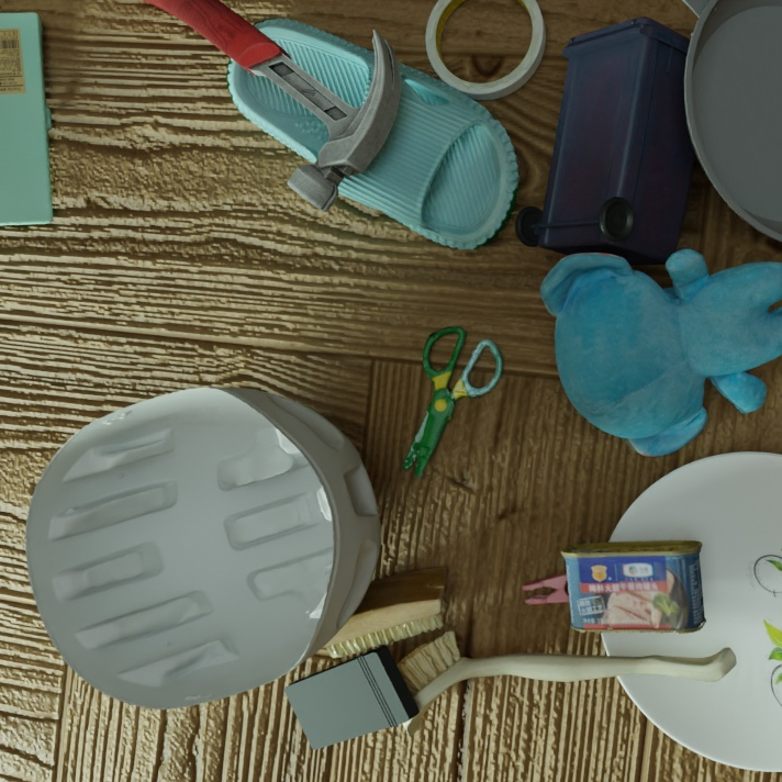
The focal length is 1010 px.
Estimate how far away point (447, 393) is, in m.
0.801
